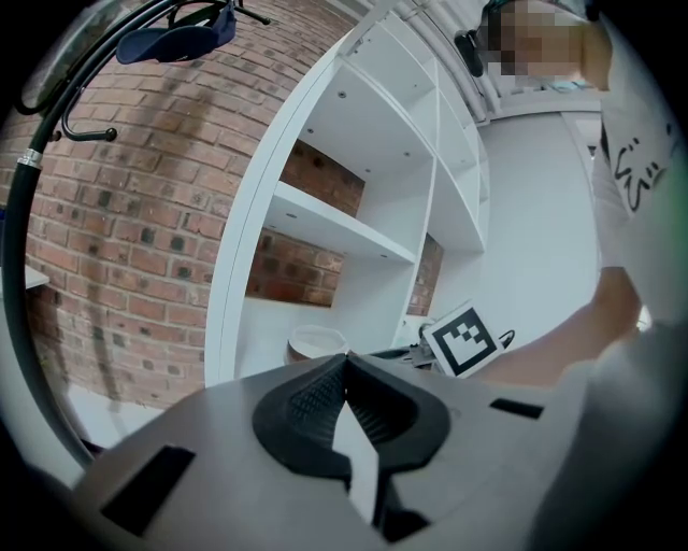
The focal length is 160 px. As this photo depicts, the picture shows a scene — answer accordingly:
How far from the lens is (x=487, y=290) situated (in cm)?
67.9

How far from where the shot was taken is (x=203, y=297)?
0.337 meters

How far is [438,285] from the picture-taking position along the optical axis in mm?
891

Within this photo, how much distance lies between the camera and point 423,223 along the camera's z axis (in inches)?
11.37

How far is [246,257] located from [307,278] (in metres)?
0.370

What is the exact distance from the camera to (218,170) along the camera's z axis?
307 millimetres

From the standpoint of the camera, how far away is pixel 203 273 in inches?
13.07

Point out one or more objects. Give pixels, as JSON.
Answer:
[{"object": "red brick wall", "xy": [119, 227]}]

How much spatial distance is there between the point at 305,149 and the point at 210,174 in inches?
11.13

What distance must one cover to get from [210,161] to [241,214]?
14.77 inches

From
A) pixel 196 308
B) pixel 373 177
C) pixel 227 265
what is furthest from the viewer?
pixel 373 177

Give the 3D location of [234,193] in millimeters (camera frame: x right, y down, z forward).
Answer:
(-277, -206, 343)

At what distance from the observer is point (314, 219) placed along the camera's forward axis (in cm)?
18.5

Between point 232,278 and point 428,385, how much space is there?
0.527 feet

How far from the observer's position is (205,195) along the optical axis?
30.4cm

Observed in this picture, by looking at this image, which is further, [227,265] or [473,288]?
[473,288]

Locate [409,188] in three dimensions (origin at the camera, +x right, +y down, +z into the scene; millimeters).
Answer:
(147, -192, 327)

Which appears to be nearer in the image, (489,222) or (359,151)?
(359,151)
